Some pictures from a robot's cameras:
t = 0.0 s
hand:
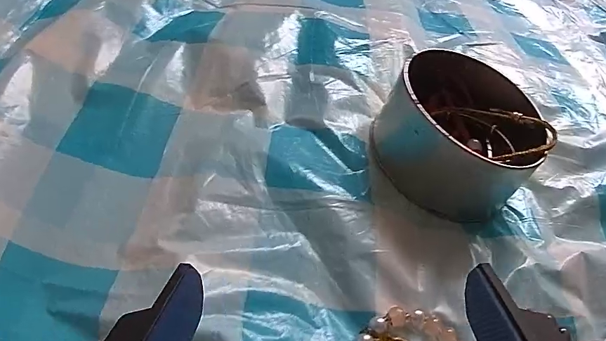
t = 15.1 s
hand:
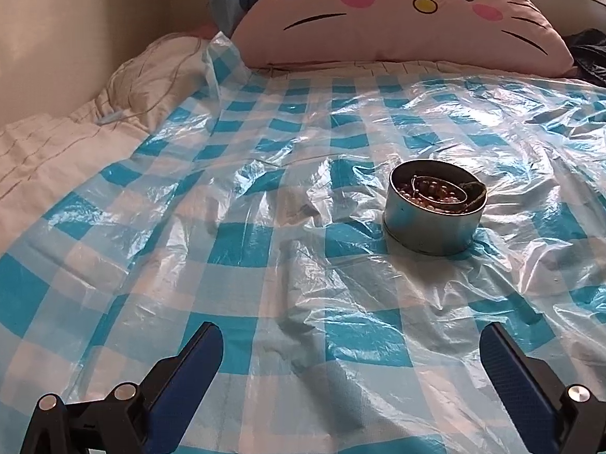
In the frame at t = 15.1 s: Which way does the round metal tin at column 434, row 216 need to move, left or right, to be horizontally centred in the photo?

Left.

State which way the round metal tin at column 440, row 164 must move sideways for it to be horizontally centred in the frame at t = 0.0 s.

Left.

